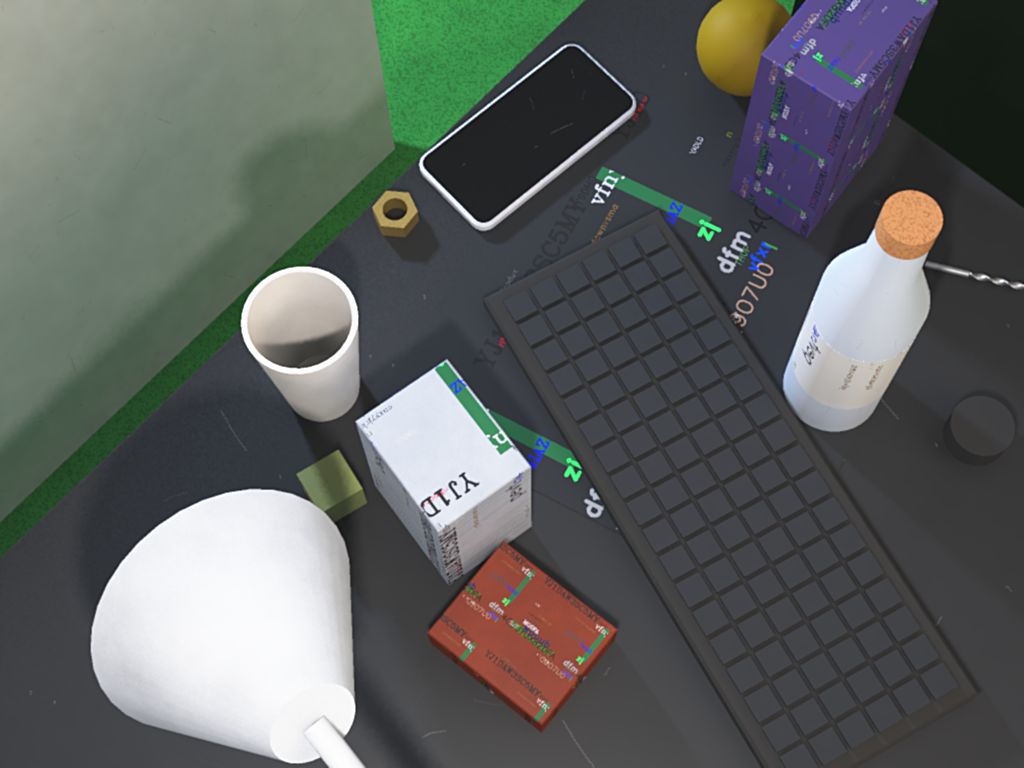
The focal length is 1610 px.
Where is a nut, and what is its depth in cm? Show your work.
Location: (391, 203)
Edge pixels: (386, 192), (405, 235)
Span in pixels = sqrt((405 - 386)**2 + (235 - 192)**2) = 47 px
Actual span ~ 3.2 cm
Depth = focal length * actual span / span in pixels = 1610 * 3.2 / 47 = 109.6 cm
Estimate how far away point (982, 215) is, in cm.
104.8
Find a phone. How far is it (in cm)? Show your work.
Location: (527, 136)
Edge pixels: (447, 200), (607, 72)
Span in pixels = sqrt((607 - 447)**2 + (200 - 72)**2) = 205 px
Actual span ~ 14.2 cm
Depth = focal length * actual span / span in pixels = 1610 * 14.2 / 205 = 111.5 cm
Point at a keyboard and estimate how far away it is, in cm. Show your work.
Location: (728, 504)
Edge pixels: (581, 249), (882, 751)
Span in pixels = sqrt((882 - 581)**2 + (751 - 249)**2) = 585 px
Actual span ~ 35.6 cm
Depth = focal length * actual span / span in pixels = 1610 * 35.6 / 585 = 98.0 cm
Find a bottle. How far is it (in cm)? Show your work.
Location: (864, 318)
Edge pixels: (820, 283), (915, 336)
Span in pixels = sqrt((915 - 820)**2 + (336 - 283)**2) = 109 px
Actual span ~ 5.8 cm
Depth = focal length * actual span / span in pixels = 1610 * 5.8 / 109 = 85.7 cm
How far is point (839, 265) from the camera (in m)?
0.864
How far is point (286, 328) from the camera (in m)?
0.970
